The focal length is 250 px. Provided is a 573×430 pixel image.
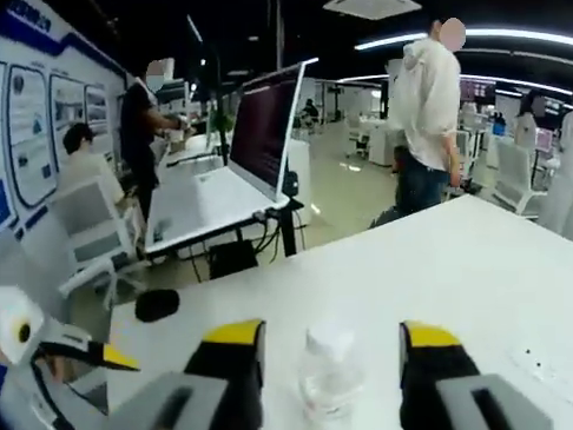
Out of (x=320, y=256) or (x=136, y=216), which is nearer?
(x=320, y=256)

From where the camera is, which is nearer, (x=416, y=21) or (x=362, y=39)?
(x=416, y=21)

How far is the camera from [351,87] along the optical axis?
496.8 centimetres

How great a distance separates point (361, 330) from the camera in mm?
341

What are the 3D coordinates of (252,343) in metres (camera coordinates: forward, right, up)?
(0.083, -0.014, -0.047)

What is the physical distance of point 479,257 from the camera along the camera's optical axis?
444 mm

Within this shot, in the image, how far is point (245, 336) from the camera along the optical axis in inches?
3.49

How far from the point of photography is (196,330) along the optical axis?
1.200 feet

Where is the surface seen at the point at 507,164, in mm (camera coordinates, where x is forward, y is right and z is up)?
(1400, 1782, 430)

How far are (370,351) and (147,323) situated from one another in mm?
384

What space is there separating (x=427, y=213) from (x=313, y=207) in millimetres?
2037

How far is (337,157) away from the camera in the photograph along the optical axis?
4.643 metres

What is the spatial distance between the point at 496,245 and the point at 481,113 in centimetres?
308.2

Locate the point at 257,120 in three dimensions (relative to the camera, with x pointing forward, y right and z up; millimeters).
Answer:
(508, -67, 202)

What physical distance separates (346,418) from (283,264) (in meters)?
0.342

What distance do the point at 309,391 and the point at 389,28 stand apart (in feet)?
14.914

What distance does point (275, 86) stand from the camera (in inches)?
17.17

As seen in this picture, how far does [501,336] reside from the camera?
0.250 metres

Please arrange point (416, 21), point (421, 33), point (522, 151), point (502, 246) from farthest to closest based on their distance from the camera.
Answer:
point (421, 33), point (416, 21), point (522, 151), point (502, 246)

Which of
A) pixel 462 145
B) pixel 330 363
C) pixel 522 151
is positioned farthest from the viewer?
pixel 462 145

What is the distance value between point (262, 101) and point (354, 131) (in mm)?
4375

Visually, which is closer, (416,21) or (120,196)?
(120,196)

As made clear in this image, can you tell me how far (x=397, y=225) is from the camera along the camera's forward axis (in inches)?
24.60
